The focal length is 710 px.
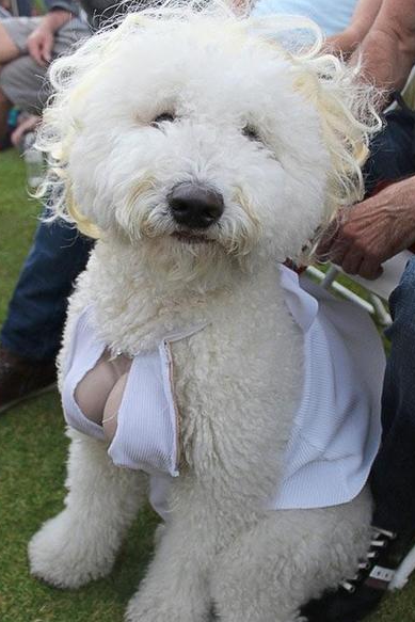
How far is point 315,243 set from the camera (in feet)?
4.40

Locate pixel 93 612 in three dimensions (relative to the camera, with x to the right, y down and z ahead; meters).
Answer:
(-0.26, 0.68, 1.57)

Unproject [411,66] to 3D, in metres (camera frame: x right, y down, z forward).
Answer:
(0.54, -0.64, 1.89)

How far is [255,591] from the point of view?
1384 mm

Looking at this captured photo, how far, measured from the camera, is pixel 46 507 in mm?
1851

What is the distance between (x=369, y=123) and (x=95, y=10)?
140 centimetres

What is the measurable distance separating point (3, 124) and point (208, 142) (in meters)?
2.32

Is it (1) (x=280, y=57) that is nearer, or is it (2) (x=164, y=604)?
(1) (x=280, y=57)

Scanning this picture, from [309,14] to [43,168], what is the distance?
1097 millimetres

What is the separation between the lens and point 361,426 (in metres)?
1.48

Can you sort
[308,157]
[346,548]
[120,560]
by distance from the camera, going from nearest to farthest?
[308,157], [346,548], [120,560]

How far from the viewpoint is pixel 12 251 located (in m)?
3.25

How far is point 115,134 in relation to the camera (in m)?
1.12

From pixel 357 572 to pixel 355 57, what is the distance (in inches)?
46.9

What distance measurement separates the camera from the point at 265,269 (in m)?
1.26

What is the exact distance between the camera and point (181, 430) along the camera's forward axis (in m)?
1.26

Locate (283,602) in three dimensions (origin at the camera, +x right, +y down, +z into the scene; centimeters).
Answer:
(15, 59, 141)

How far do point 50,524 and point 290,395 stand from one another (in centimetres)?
74

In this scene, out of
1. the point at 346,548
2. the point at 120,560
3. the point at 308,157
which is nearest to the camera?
the point at 308,157

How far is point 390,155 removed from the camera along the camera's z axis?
1.84 metres

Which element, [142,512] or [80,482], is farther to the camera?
[142,512]

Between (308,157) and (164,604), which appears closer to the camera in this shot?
(308,157)

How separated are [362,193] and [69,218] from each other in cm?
56
